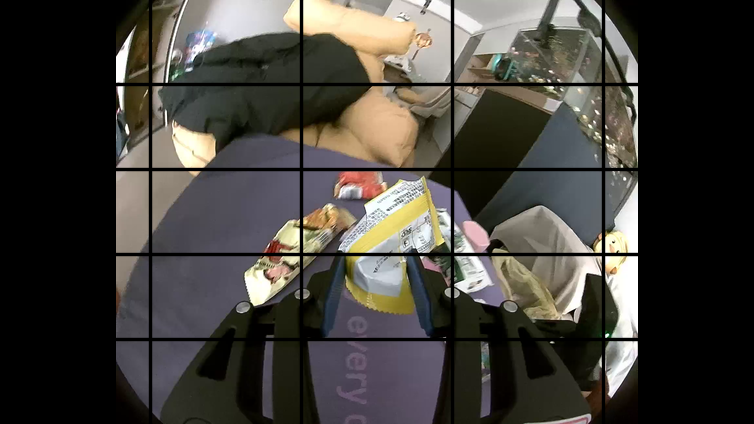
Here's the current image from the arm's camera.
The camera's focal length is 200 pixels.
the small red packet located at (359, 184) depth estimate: 31.2 cm
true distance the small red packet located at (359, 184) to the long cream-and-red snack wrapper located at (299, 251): 15.7 cm
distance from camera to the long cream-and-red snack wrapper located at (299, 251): 18.8 cm
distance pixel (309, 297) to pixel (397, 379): 15.6 cm
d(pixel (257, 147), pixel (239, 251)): 22.8 cm
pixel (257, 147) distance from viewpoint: 32.3 cm
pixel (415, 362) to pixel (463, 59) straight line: 430.0 cm
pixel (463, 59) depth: 275.4 cm
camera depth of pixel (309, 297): 7.5 cm
